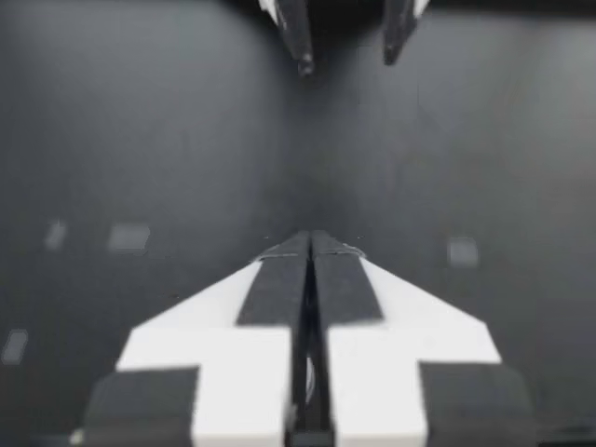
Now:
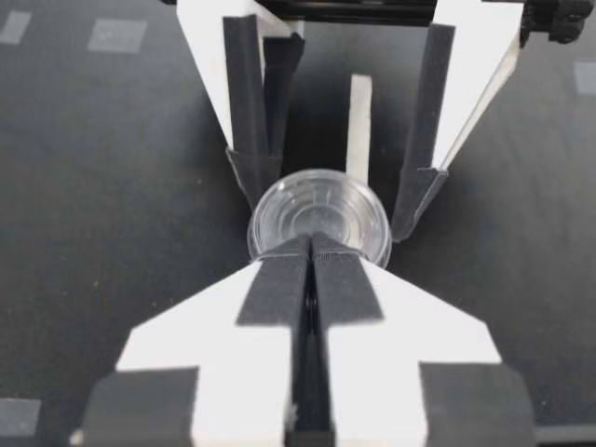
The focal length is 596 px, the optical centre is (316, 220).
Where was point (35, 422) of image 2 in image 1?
out of view
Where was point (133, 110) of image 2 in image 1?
[140, 296]
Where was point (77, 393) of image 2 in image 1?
out of view
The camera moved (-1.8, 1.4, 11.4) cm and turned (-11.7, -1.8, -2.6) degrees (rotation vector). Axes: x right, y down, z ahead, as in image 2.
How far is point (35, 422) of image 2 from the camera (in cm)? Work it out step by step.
Same point in image 1: out of view, so can't triangulate
Depth ≈ 18.8 cm
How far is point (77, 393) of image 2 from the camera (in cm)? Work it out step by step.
Same point in image 1: out of view, so can't triangulate
Depth ≈ 19.2 cm
